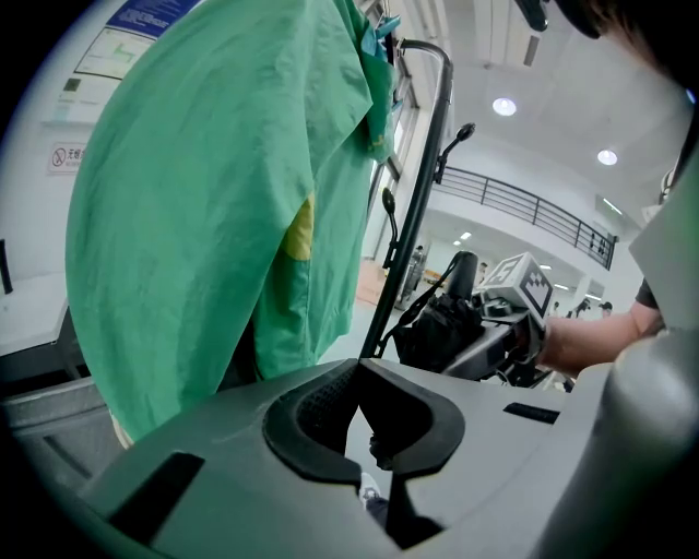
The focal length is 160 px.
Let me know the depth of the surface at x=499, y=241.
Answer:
The camera sees the surface at x=499, y=241 at a depth of 11.6 ft.
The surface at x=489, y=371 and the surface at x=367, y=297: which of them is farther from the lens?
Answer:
Of the surface at x=489, y=371 and the surface at x=367, y=297, the more remote from the camera is the surface at x=367, y=297.
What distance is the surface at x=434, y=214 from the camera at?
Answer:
The scene depth at the surface at x=434, y=214 is 13.6 ft.
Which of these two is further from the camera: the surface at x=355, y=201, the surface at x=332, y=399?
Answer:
From the camera's viewpoint, the farther of the surface at x=355, y=201 and the surface at x=332, y=399 is the surface at x=355, y=201.
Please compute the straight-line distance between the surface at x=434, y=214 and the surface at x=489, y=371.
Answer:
Measured point to point, the surface at x=434, y=214 and the surface at x=489, y=371 are 16.2 ft apart.
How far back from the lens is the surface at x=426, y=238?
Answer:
Seen from the camera, the surface at x=426, y=238 lies at a depth of 14.2 ft.
